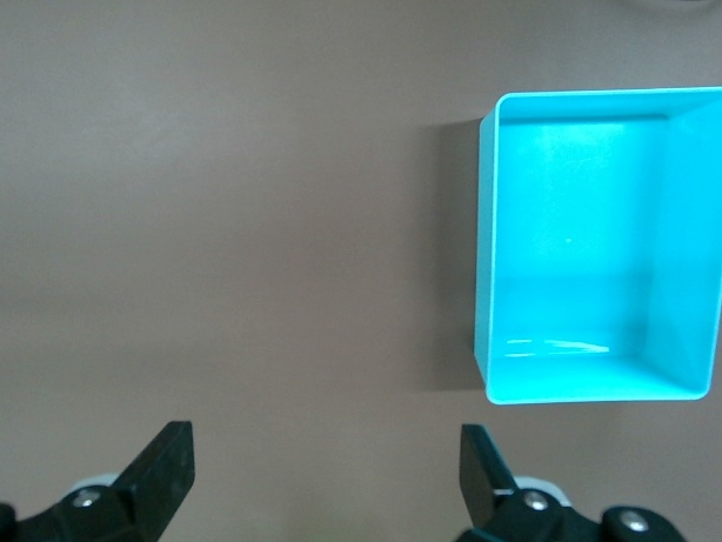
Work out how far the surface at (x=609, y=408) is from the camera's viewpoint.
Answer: Maybe 60 cm.
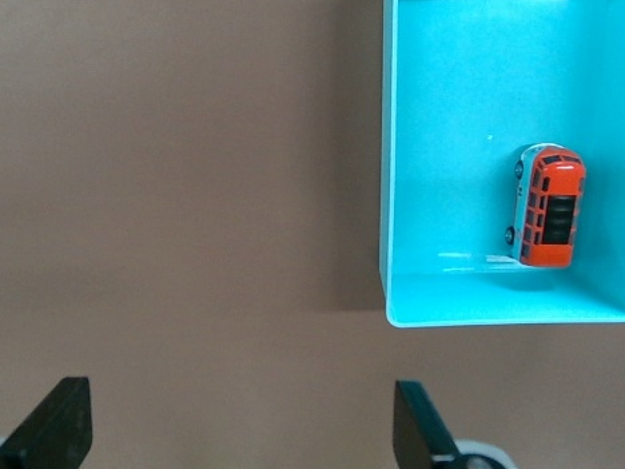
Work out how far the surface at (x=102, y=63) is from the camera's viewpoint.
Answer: Maybe 50 cm.
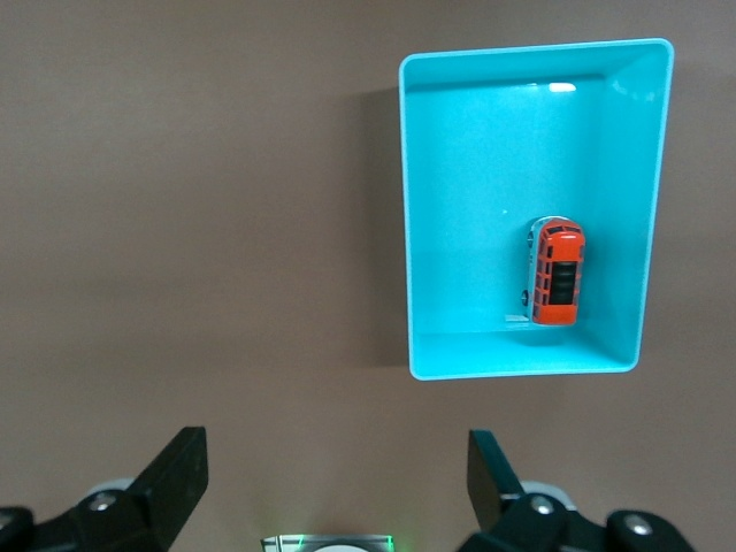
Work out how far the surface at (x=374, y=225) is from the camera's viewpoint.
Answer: Maybe 53 cm.
